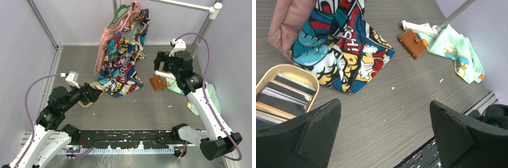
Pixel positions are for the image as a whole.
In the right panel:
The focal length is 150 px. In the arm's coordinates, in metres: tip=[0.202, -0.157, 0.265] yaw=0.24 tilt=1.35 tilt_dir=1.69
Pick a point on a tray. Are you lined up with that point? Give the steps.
Tray: at (267, 74)
Going straight down, the gripper lands at: (334, 133)
Gap right in the picture ≈ -0.148 m
Gap up in the picture ≈ 0.096 m
Picture right, in the arm's axes = (cos(yaw), sin(yaw)) = (cos(0.24), sin(0.24)) = (0.971, 0.238)
Picture up, in the arm's axes = (-sin(yaw), cos(yaw)) = (-0.238, 0.971)
Move = gap right · picture right + gap up · picture up = -0.148 · (0.971, 0.238) + 0.096 · (-0.238, 0.971) = (-0.167, 0.058) m
Goal = tip + move = (0.202, -0.157) + (-0.167, 0.058) = (0.035, -0.099) m
Distance to move = √((-0.167)² + 0.058²) = 0.177 m
Lined up (within 0.02 m)? 0.177 ≥ 0.02, so no
